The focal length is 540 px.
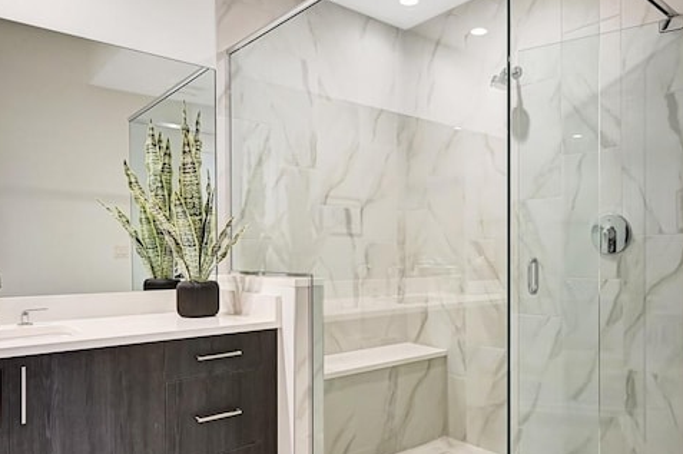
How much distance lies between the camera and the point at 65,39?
2314 millimetres

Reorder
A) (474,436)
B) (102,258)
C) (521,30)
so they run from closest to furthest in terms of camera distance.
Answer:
(521,30), (474,436), (102,258)

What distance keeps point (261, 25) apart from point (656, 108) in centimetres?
193

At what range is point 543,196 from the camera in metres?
1.60

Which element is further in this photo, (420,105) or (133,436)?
(420,105)

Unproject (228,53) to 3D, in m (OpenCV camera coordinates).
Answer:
(-0.55, -0.85, 2.73)

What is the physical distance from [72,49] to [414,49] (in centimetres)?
140

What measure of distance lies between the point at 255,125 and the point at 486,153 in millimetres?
1185

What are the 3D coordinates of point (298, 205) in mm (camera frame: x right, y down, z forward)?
(-185, -93, 2395)

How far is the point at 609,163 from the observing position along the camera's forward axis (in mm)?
1999

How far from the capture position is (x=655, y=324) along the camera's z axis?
82.8 inches

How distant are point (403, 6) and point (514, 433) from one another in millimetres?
1632

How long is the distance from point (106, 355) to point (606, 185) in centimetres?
187

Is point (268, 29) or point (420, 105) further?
point (268, 29)

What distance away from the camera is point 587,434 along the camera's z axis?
64.3 inches

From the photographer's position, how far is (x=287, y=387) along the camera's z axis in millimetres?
2119

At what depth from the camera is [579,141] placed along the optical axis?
1.69 metres

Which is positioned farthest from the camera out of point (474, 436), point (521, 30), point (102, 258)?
point (102, 258)

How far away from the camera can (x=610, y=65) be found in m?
2.08

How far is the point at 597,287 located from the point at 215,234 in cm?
174

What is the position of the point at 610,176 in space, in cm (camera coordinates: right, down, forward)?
(104, -19, 201)

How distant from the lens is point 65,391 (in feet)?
5.53

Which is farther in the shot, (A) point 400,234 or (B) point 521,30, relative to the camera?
(A) point 400,234
